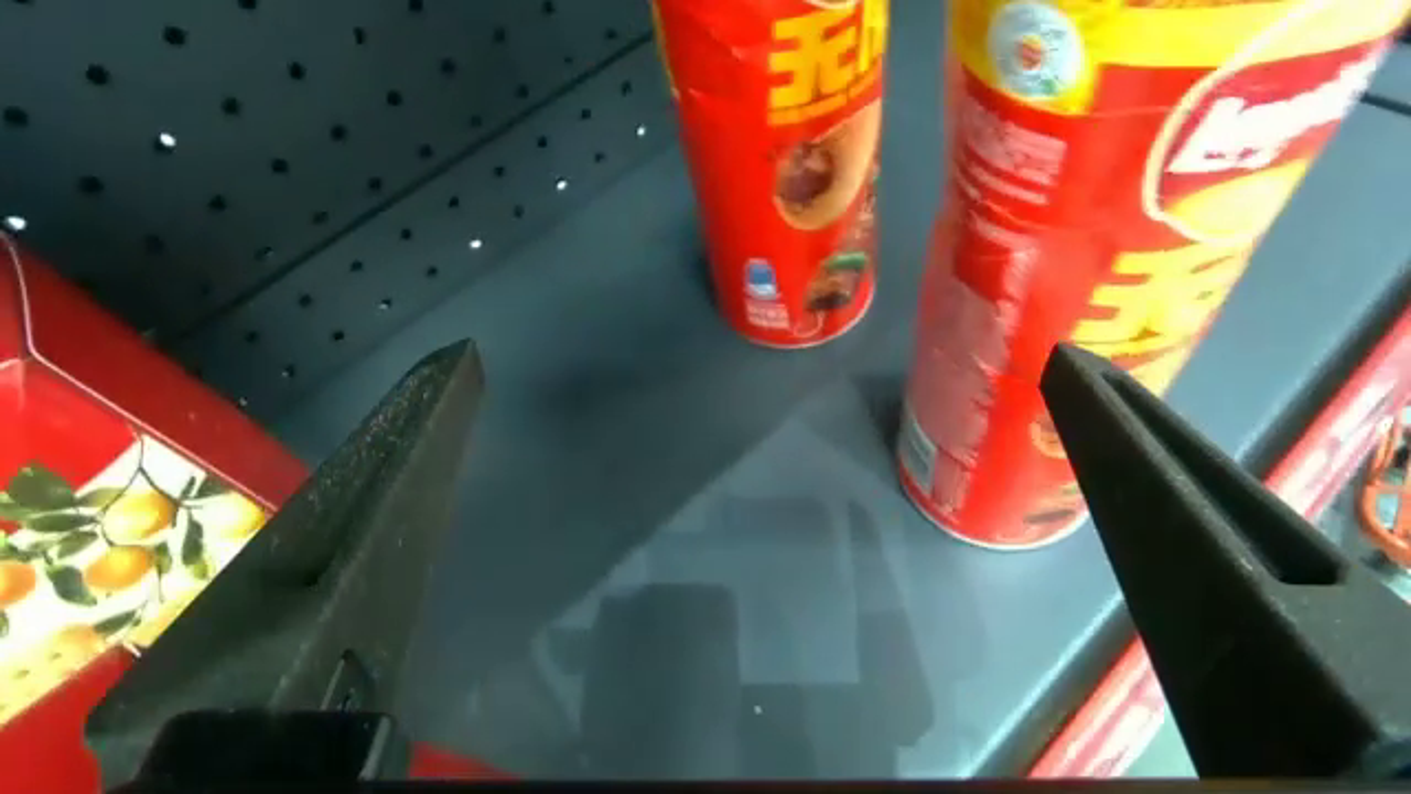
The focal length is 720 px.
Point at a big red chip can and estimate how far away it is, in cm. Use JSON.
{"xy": [772, 58], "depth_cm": 19.0}
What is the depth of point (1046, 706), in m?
0.209
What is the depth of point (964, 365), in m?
0.171
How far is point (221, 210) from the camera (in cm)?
25.2
